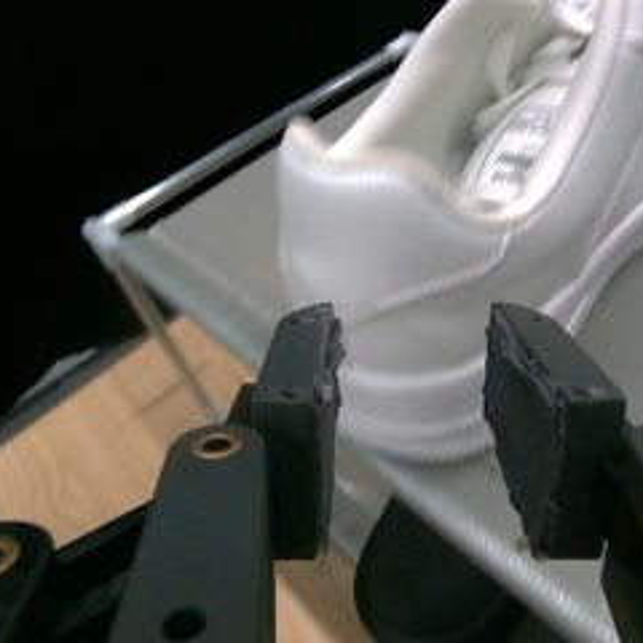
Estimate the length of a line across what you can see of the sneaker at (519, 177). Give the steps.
Physical span: about 9.9 cm
Opposite edges: (402, 63), (616, 270)
Span in pixels = sqrt((616 - 402)^2 + (270 - 63)^2) = 298 px
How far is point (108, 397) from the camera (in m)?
0.51
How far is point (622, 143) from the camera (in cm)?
15.5
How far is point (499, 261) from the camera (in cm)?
14.3
